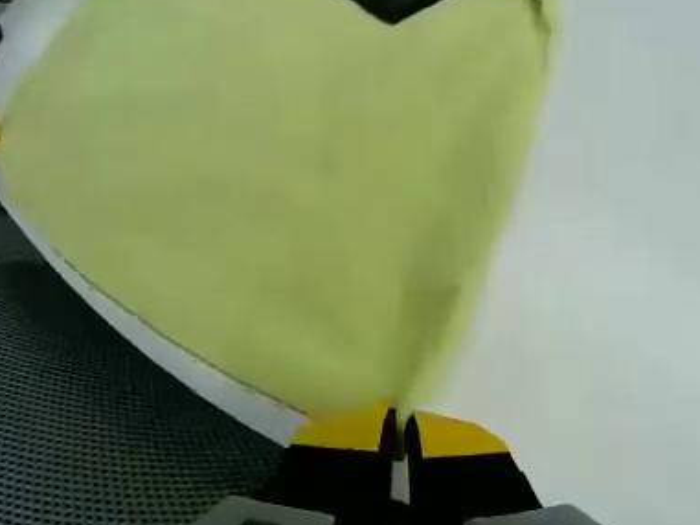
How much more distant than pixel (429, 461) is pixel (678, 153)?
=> about 1.7 inches
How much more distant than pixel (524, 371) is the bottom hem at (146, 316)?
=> about 1.0 inches
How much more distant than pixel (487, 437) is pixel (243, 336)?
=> about 1.9 inches
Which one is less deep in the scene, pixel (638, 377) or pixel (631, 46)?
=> pixel (638, 377)
